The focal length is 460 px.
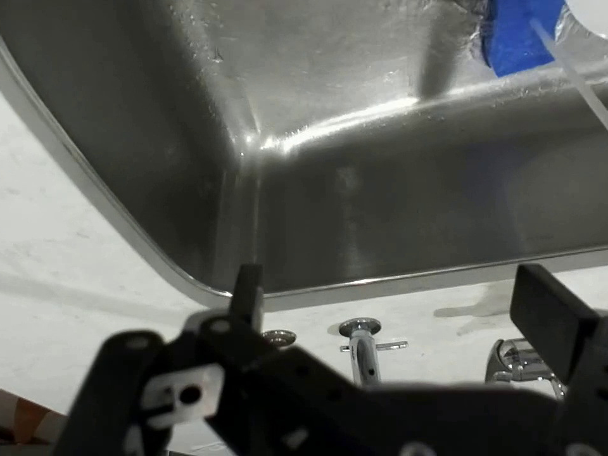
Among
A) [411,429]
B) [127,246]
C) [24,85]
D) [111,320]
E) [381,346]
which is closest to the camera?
[411,429]

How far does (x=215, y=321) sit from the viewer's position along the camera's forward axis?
116 mm

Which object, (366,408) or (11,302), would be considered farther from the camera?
(11,302)

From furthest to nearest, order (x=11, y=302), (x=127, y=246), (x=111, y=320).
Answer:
(x=111, y=320)
(x=11, y=302)
(x=127, y=246)

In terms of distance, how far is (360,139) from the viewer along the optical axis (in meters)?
0.603

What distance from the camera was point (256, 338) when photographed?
111 mm

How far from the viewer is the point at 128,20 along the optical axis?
1.332 ft

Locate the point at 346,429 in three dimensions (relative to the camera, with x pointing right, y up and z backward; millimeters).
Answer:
(7, -32, -74)

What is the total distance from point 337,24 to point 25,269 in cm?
39.7

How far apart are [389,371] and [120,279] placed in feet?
1.410

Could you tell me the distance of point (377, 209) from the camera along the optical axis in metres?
0.550

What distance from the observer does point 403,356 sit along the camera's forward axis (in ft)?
2.126

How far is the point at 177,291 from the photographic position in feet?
1.519

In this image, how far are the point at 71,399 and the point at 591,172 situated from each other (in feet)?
2.604

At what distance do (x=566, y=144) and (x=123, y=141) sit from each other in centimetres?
48.5

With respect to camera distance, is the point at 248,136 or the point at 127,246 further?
the point at 248,136

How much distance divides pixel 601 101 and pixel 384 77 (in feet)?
0.842

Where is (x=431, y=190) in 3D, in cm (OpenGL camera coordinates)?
(15.0, 4.4, -55.0)

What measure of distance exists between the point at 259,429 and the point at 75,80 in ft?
1.037

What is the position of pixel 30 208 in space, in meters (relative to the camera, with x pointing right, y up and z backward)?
(-0.206, 0.015, -0.348)

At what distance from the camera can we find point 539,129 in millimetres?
562

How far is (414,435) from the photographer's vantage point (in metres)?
0.074

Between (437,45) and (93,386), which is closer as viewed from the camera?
(93,386)
